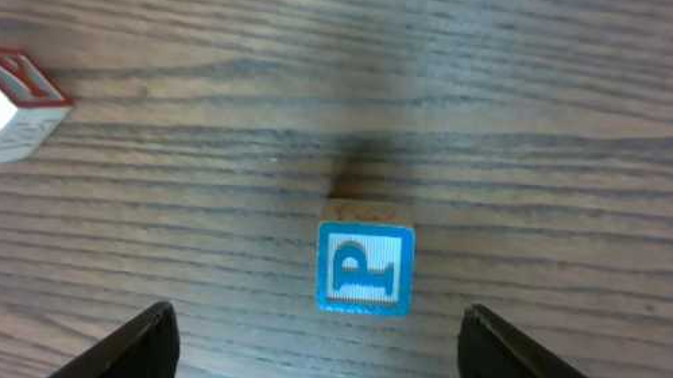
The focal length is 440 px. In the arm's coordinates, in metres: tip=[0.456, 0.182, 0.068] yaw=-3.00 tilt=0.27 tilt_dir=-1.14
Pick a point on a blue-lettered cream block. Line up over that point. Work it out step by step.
Blue-lettered cream block: at (366, 240)
Spot straight below the gripper: (326, 260)
Offset right in the image ≈ 0.012 m
Offset up in the image ≈ 0.006 m
Image right, in the arm's axes = (cos(yaw), sin(yaw)) = (cos(-3.00), sin(-3.00)) = (-0.990, -0.141)
Image up, in the arm's axes = (-sin(yaw), cos(yaw)) = (0.141, -0.990)
Move = offset right × image right + offset up × image up = 0.012 × (-0.990, -0.141) + 0.006 × (0.141, -0.990) = (-0.011, -0.008) m
Target = tip + move = (0.456, 0.182) + (-0.011, -0.008) = (0.445, 0.174) m
Distance to move = √((-0.011)² + (-0.008)²) = 0.014 m
Already lined up (within 0.02 m)? 0.014 < 0.02, so yes
